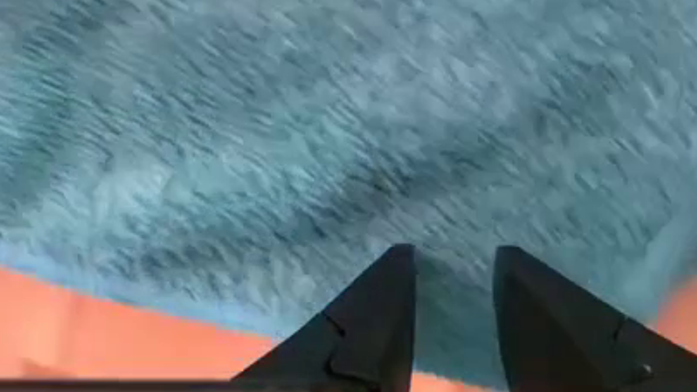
i need the depth for the spot at [518, 232]
[cm]
About 10.8 centimetres
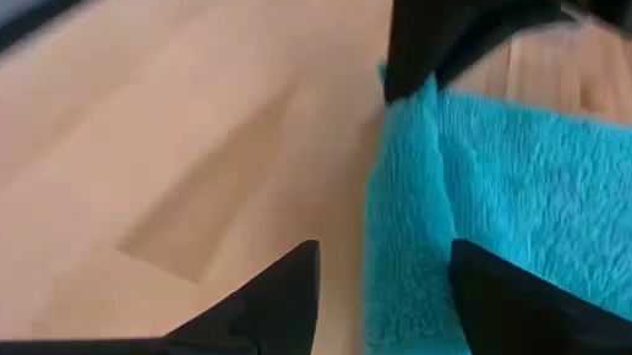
i need the depth for the spot at [320, 353]
[cm]
About 12.4 centimetres
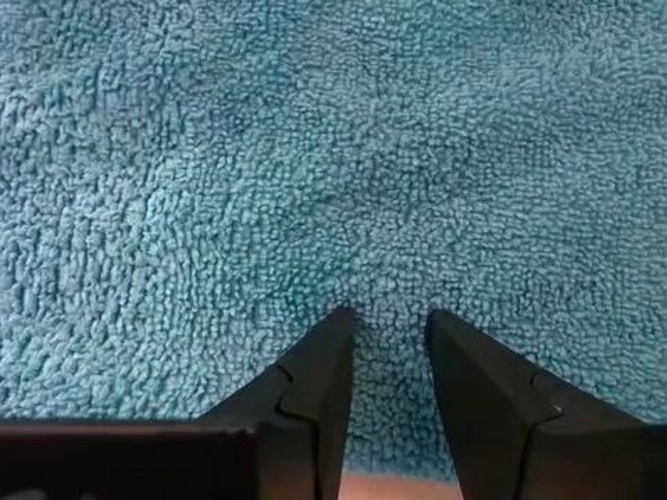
i need the depth for the spot at [535, 56]
[cm]
About 11.8 centimetres
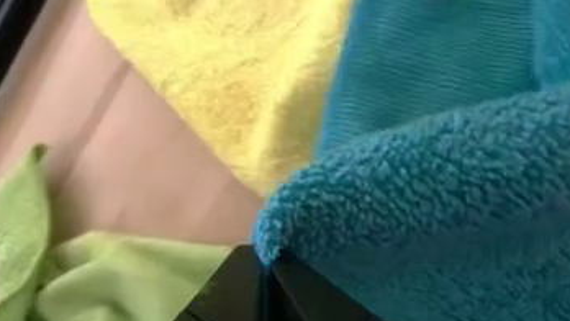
i need the depth for the spot at [189, 210]
[cm]
About 25.6 centimetres
